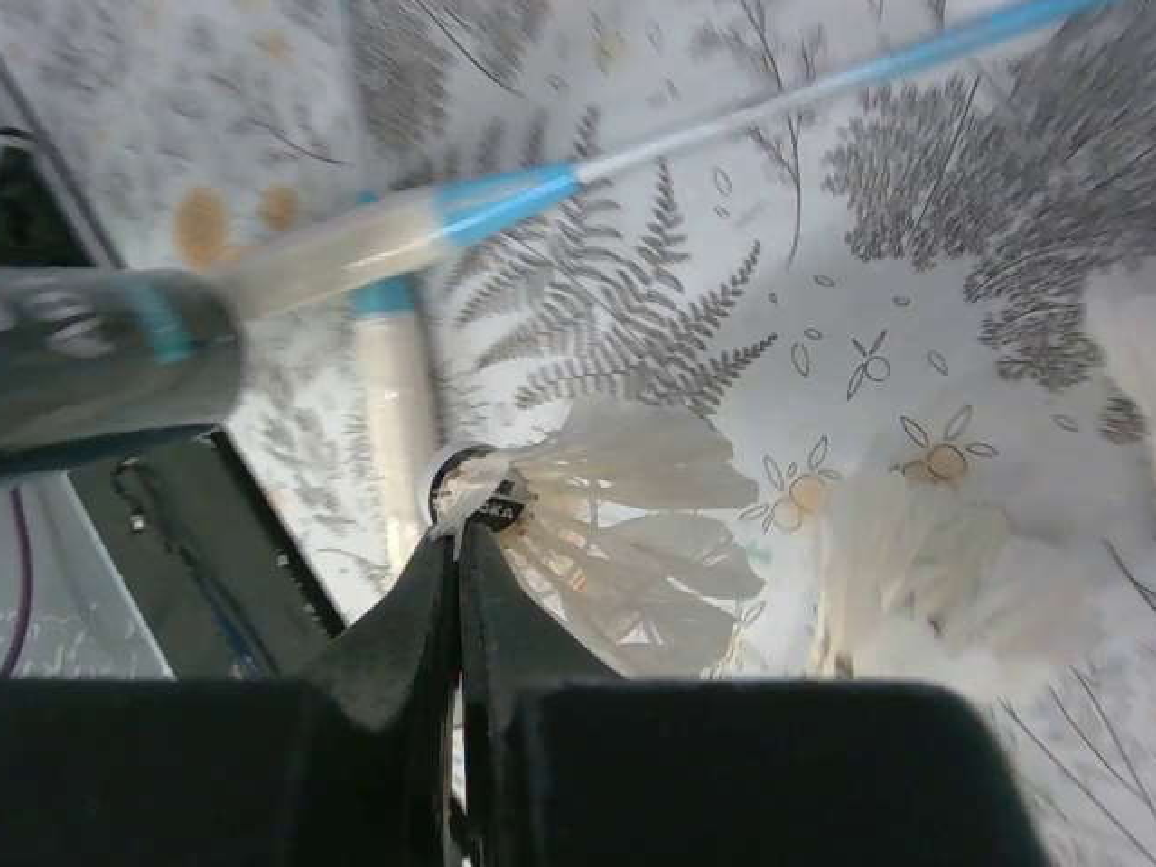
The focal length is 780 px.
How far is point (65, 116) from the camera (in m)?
0.43
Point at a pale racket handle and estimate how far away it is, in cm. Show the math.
Position in the image: (391, 342)
Edges: (372, 445), (436, 435)
Apparent span = sqrt((436 - 372)^2 + (445 - 435)^2) = 65 px
Actual span ≈ 2.5 cm
Distance from the camera = focal length * actual span / apparent span = 780 * 2.5 / 65 = 30.0 cm
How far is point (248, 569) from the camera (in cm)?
38.6
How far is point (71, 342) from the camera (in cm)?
21.8
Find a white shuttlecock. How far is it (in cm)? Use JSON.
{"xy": [954, 600], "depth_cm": 21.8}
